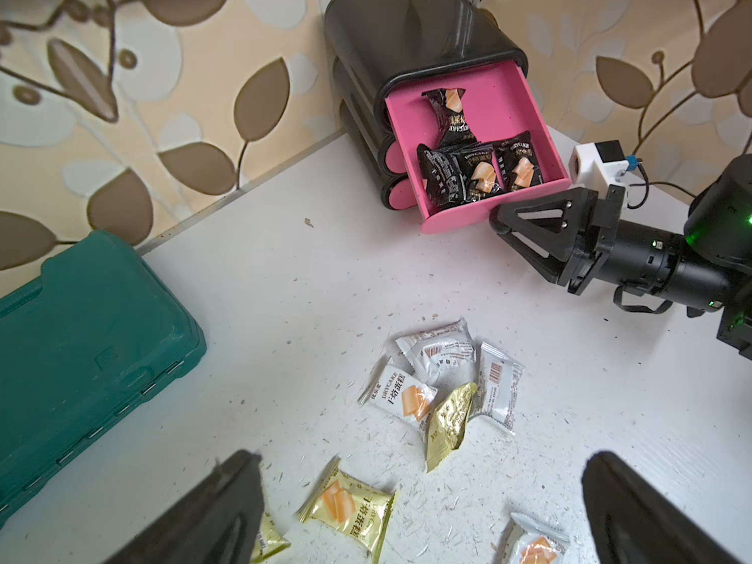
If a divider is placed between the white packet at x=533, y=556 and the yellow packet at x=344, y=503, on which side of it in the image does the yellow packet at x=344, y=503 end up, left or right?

left

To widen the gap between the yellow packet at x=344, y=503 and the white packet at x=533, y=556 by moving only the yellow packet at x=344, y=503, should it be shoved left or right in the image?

left

